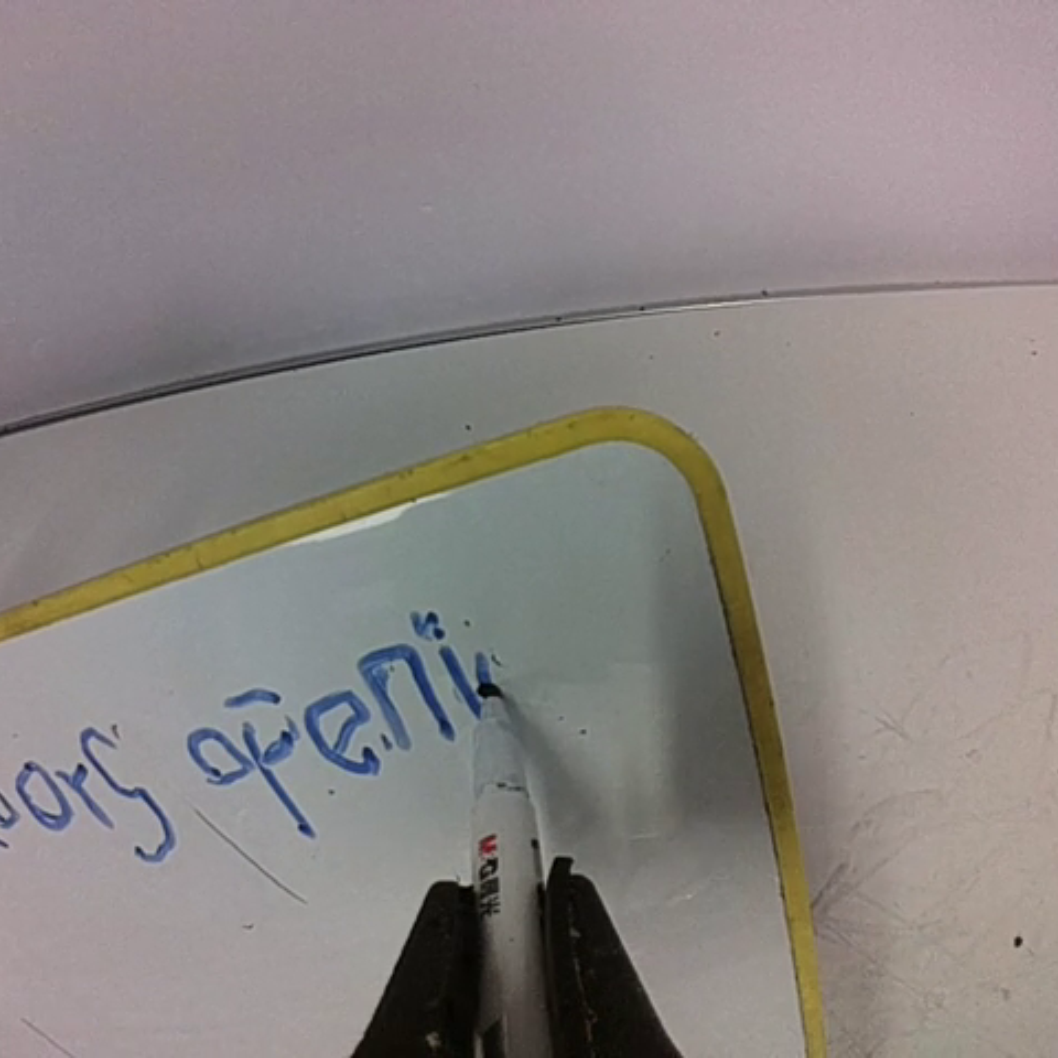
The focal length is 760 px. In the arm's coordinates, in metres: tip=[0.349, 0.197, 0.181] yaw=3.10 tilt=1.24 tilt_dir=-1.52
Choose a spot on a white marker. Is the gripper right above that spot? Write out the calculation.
White marker: pixel (505, 827)
Where the gripper would land: (659, 1037)
Error right in the picture ≈ -0.002 m
Error up in the picture ≈ 0.013 m
Picture right, in the arm's axes = (cos(yaw), sin(yaw)) = (cos(3.10), sin(3.10)) = (-0.999, 0.042)
Picture up, in the arm's axes = (-sin(yaw), cos(yaw)) = (-0.042, -0.999)
Move = error right * picture right + error up * picture up = -0.002 * (-0.999, 0.042) + 0.013 * (-0.042, -0.999) = (0.001, -0.013) m
New position = tip + move = (0.349, 0.197) + (0.001, -0.013) = (0.350, 0.184) m
Distance to move = sqrt(0.001^2 + (-0.013)^2) = 0.013 m
Lined up (within 0.02 m)? 0.013 < 0.02, so yes
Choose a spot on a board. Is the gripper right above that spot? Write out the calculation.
Board: pixel (633, 554)
Where the gripper would land: (659, 1037)
Error right in the picture ≈ 0.021 m, ignoring height (the point only appears left of the landing spot because of the viewpoint)
Error up in the picture ≈ 0.063 m
Picture right, in the arm's axes = (cos(yaw), sin(yaw)) = (cos(3.10), sin(3.10)) = (-0.999, 0.042)
Picture up, in the arm's axes = (-sin(yaw), cos(yaw)) = (-0.042, -0.999)
Move = error right * picture right + error up * picture up = 0.021 * (-0.999, 0.042) + 0.063 * (-0.042, -0.999) = (-0.024, -0.062) m
New position = tip + move = (0.349, 0.197) + (-0.024, -0.062) = (0.325, 0.135) m
Distance to move = sqrt((-0.024)^2 + (-0.062)^2) = 0.066 m
Lined up (within 0.02 m)? 0.066 >= 0.02, so no
